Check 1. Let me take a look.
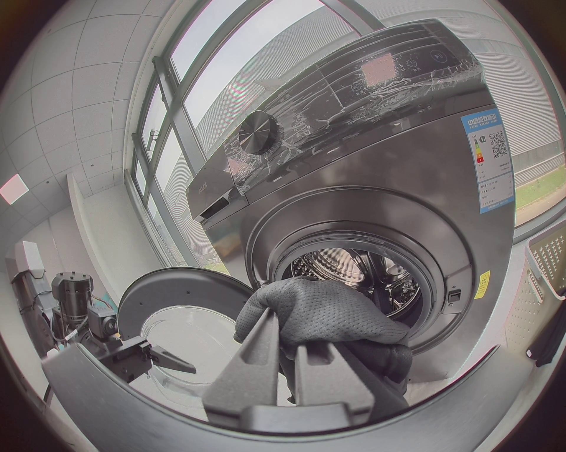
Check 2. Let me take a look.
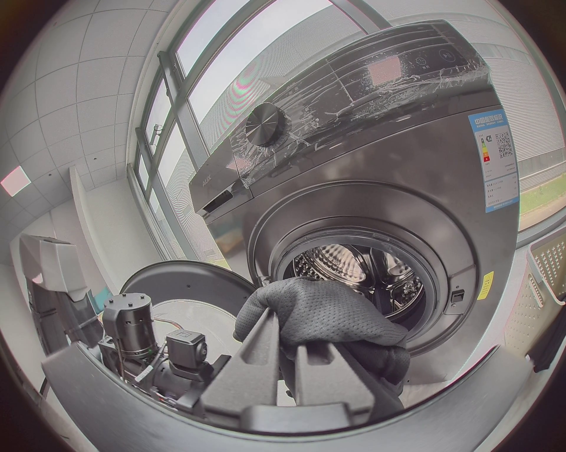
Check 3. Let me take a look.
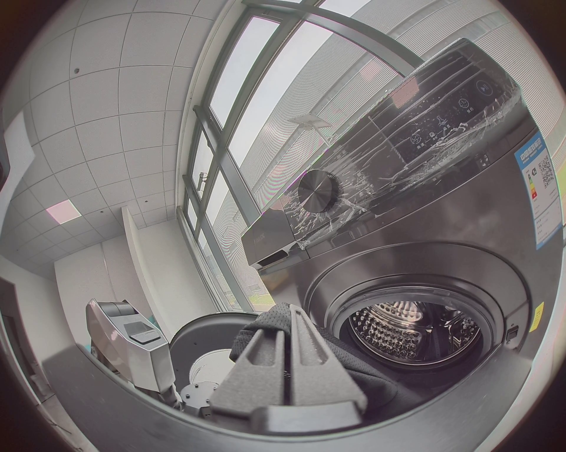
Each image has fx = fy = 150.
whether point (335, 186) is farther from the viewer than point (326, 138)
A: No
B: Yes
A
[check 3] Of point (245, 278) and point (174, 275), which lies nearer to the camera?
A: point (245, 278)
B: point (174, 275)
A
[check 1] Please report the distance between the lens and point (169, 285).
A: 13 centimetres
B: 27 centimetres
B
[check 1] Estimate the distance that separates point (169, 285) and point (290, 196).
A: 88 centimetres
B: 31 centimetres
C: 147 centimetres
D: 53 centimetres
B
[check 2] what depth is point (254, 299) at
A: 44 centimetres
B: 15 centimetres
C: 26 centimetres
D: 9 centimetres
D
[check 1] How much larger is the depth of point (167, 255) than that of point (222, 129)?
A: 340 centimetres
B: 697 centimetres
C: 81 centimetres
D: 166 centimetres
D
